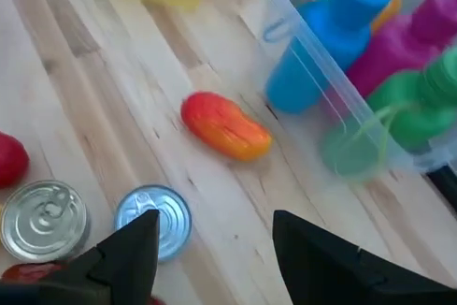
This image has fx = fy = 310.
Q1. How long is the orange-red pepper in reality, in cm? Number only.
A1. 11.1

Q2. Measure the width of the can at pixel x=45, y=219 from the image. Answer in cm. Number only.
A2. 8.7

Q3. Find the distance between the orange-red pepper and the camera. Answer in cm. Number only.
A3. 35.9

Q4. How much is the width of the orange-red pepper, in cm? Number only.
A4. 5.7

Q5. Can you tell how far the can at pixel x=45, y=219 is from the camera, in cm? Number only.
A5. 31.4

